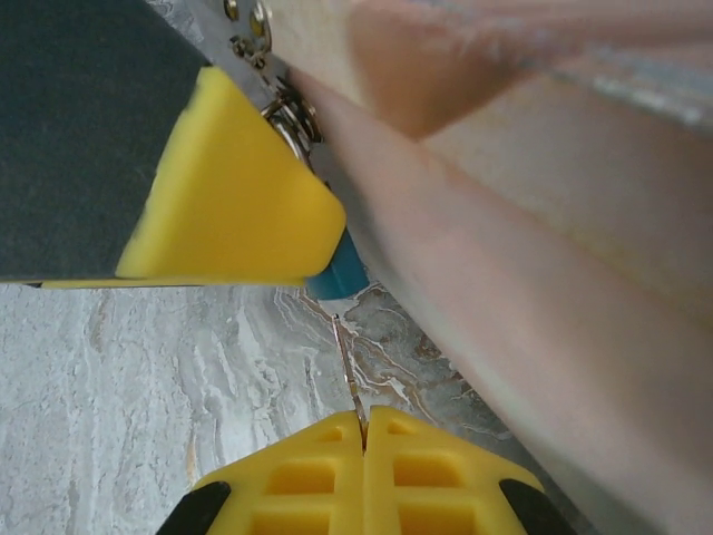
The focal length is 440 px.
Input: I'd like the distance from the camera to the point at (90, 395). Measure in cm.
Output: 20.1 centimeters
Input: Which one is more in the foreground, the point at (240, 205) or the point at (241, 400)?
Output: the point at (240, 205)
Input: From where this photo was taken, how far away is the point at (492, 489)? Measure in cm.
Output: 6.0 centimeters
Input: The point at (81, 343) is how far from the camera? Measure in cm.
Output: 21.8 centimeters
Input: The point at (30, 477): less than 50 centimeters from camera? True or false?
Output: true
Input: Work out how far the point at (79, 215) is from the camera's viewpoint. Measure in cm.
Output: 6.1 centimeters
